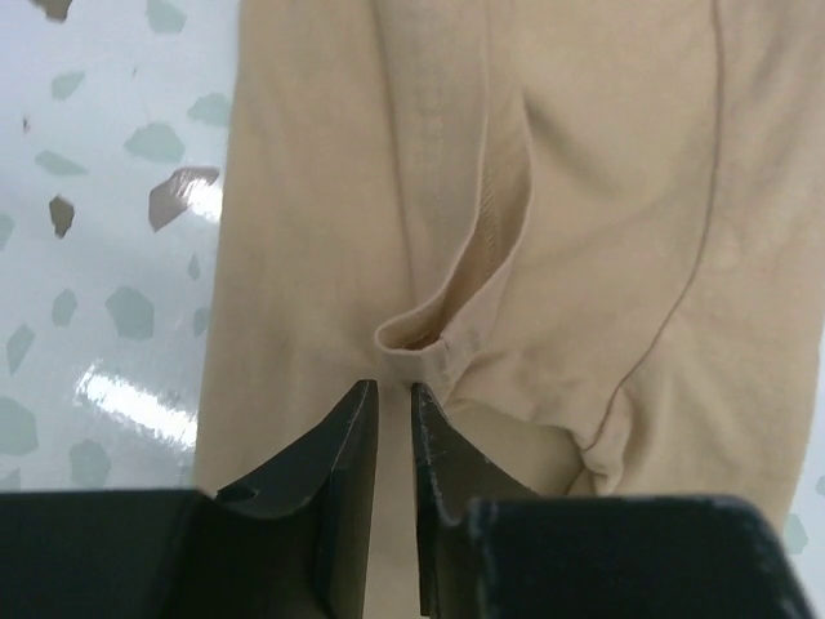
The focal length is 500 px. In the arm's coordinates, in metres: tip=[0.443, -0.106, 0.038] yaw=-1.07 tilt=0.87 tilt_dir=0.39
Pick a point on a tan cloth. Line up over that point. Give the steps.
Tan cloth: at (543, 209)
Where the gripper would land: (389, 390)
Offset right in the picture ≈ 0.051 m
Offset up in the picture ≈ 0.060 m
Picture right, in the arm's axes = (cos(yaw), sin(yaw)) = (cos(-1.07), sin(-1.07)) = (0.480, -0.877)
Picture up, in the arm's axes = (-sin(yaw), cos(yaw)) = (0.877, 0.480)
Move = offset right × picture right + offset up × picture up = 0.051 × (0.480, -0.877) + 0.060 × (0.877, 0.480) = (0.077, -0.016) m
Goal = tip + move = (0.443, -0.106) + (0.077, -0.016) = (0.520, -0.122) m
Distance to move = √(0.077² + (-0.016)²) = 0.079 m
Lined up before moving (within 0.02 m)? 0.079 ≥ 0.02, so no
